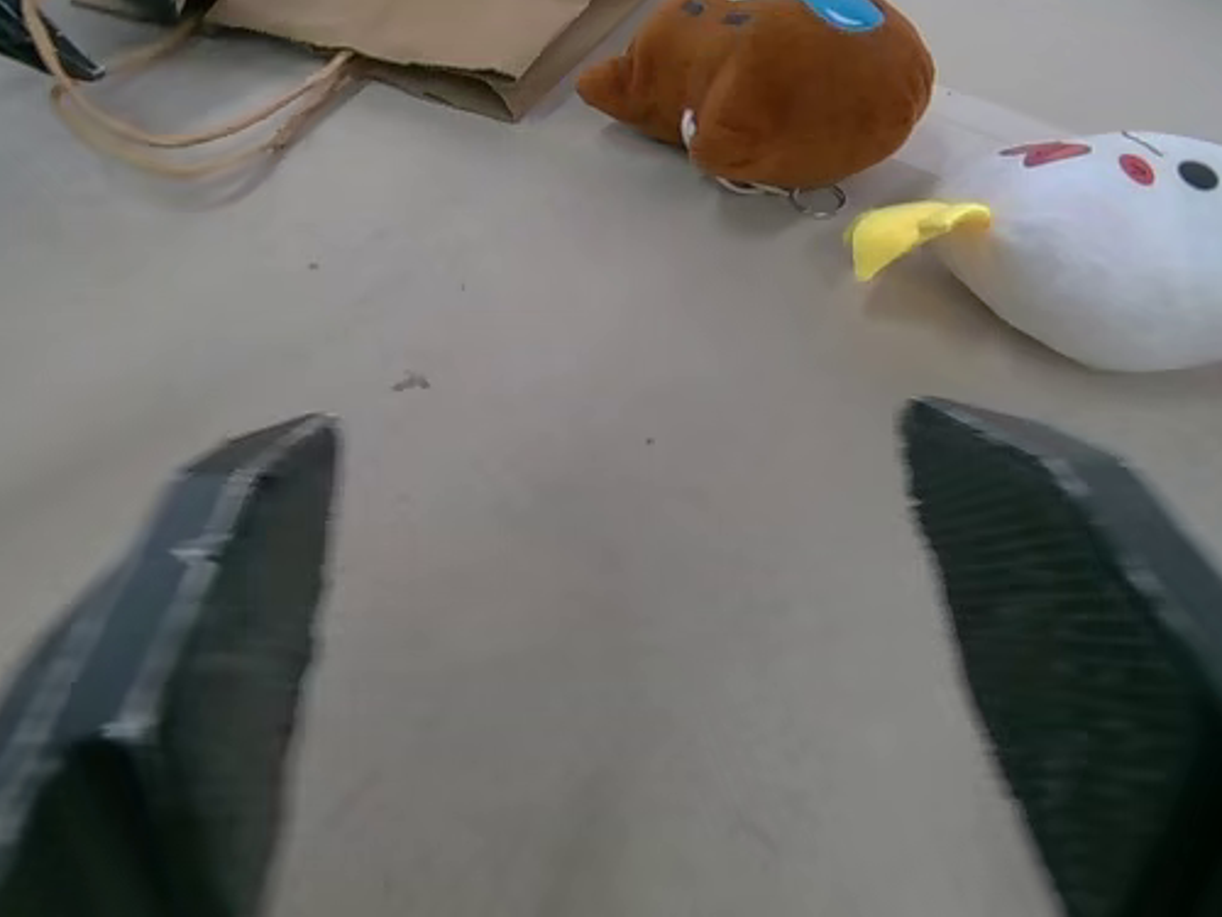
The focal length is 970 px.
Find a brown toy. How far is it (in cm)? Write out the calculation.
Position in the image: (780, 72)
Edges: (661, 6), (898, 147)
Apparent size = sqrt((898 - 661)^2 + (147 - 6)^2) = 276 px
Real size ≈ 7.8 cm
Depth = focal length * real size / apparent size = 970 * 7.8 / 276 = 27.4 cm
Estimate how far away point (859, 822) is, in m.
0.151
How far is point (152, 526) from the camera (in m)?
0.076
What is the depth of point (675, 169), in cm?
29.2
